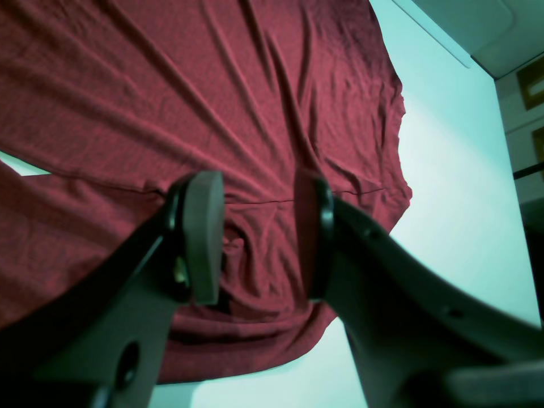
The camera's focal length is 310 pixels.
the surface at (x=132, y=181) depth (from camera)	0.217 m
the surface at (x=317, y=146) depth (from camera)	0.343 m
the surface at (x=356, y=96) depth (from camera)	0.426 m
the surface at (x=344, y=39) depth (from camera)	0.462 m
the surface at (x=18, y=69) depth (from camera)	0.198 m
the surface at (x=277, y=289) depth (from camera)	0.254 m
